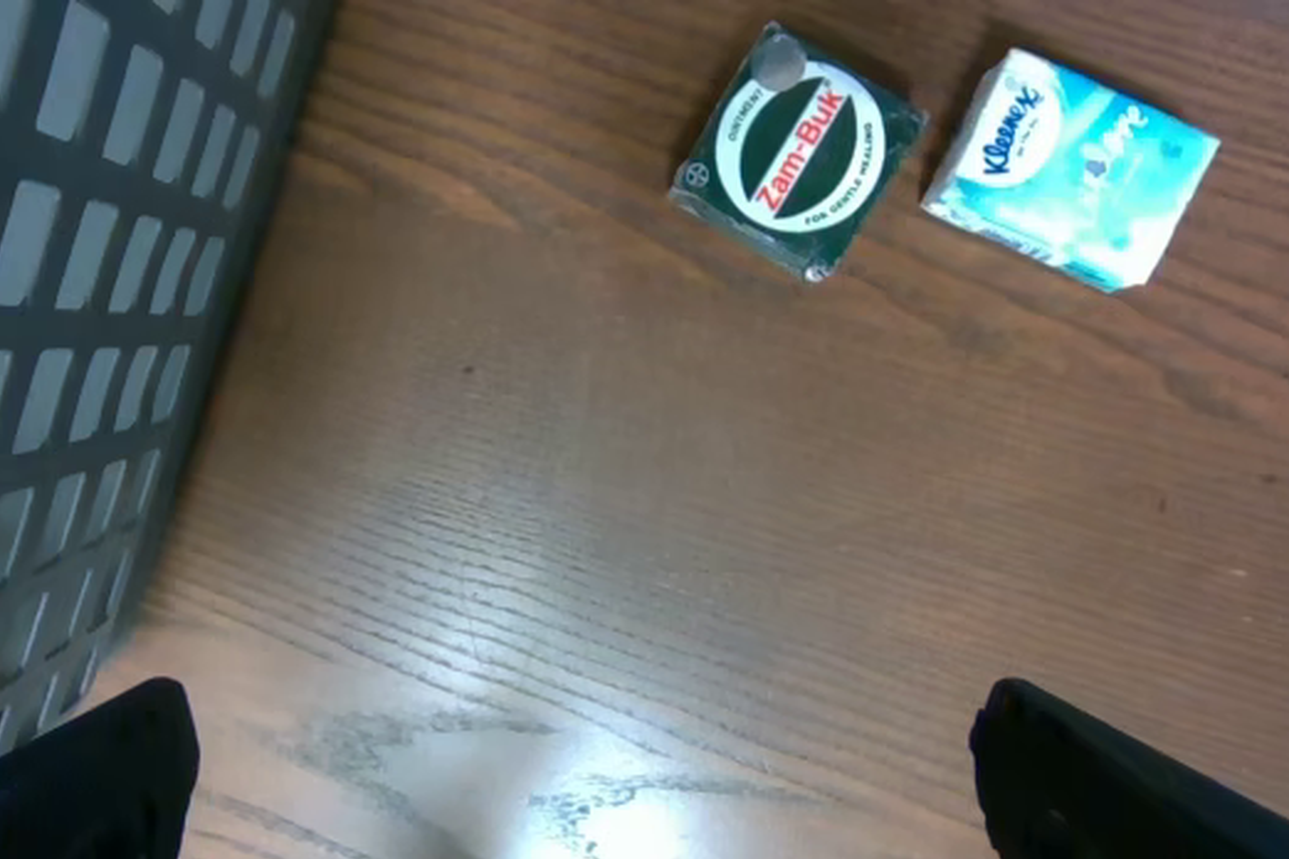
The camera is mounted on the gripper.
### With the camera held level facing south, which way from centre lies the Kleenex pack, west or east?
west

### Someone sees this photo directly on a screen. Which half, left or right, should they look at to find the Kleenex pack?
right

